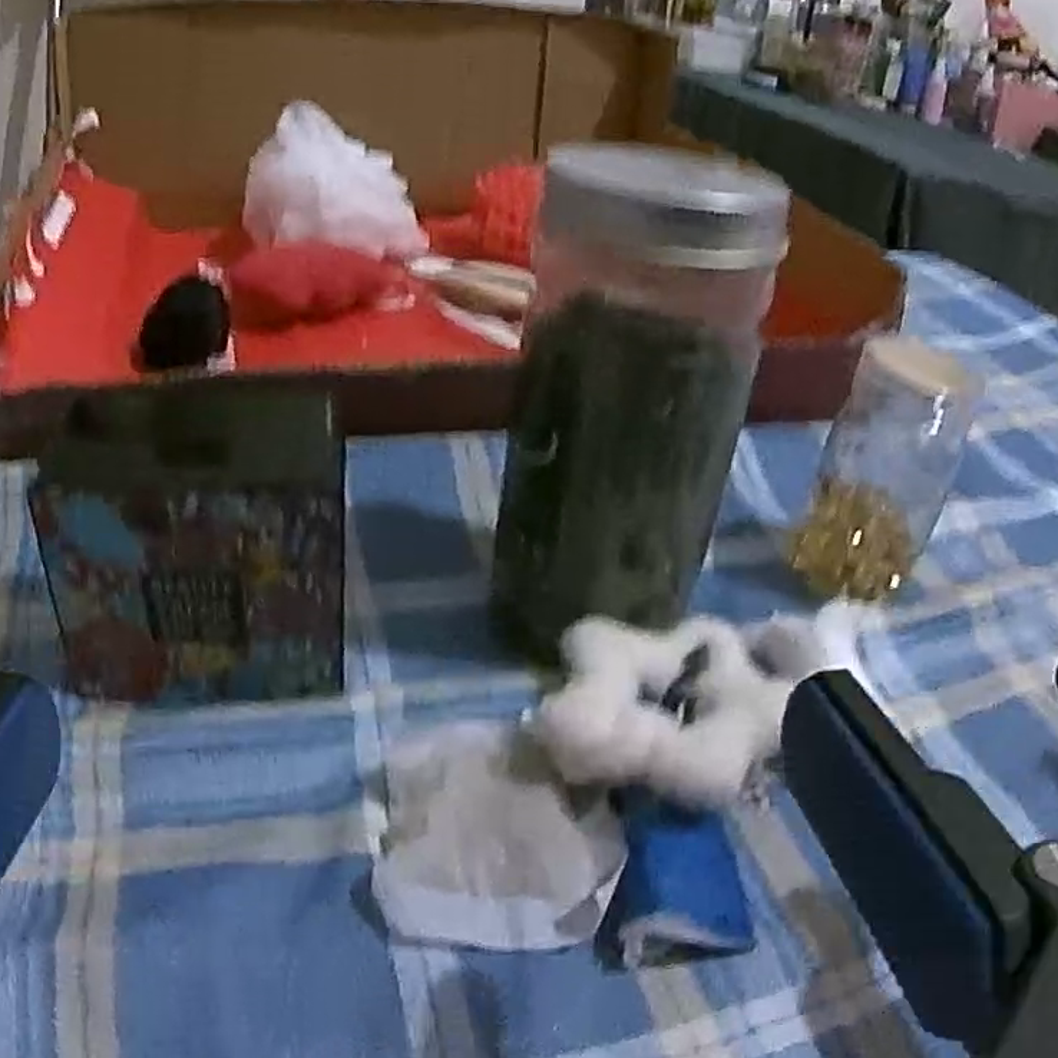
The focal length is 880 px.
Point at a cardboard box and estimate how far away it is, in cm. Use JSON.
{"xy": [417, 62], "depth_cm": 48.6}
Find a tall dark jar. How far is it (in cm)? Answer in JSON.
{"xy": [631, 422], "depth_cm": 19.0}
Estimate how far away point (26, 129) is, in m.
1.193
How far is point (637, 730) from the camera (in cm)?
17.4
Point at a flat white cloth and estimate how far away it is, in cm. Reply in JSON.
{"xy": [488, 843], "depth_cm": 16.8}
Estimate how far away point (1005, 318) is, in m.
0.482
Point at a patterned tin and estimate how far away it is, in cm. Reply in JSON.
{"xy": [195, 545], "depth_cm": 18.2}
